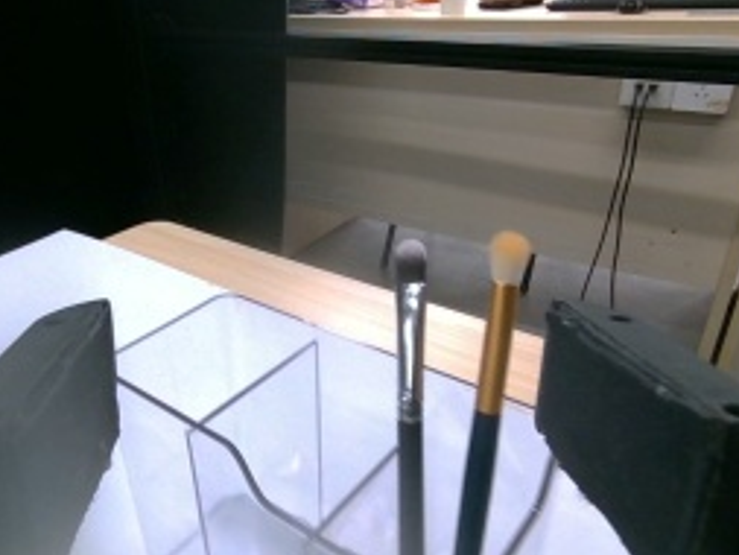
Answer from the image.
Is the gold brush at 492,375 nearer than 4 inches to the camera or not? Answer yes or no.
No.
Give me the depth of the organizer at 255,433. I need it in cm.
About 19.4 centimetres.
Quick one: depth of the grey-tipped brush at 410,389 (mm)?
About 187 millimetres.
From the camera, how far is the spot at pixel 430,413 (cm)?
About 19.3 centimetres.
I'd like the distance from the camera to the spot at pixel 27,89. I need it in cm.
About 124.0 centimetres.
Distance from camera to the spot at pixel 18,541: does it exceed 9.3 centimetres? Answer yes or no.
No.
